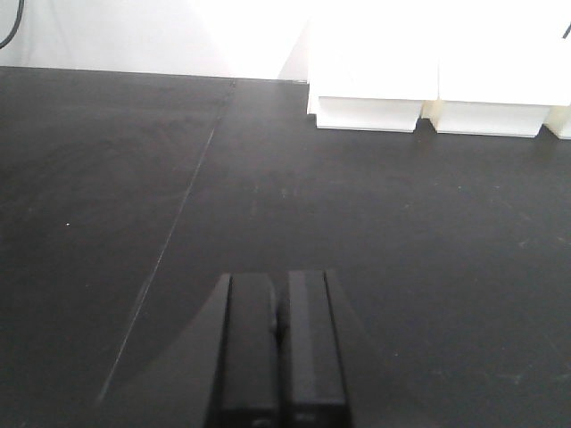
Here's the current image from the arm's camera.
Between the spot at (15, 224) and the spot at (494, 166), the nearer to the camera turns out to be the spot at (15, 224).
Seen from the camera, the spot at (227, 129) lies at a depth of 57.0 cm.
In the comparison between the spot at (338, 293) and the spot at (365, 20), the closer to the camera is the spot at (338, 293).
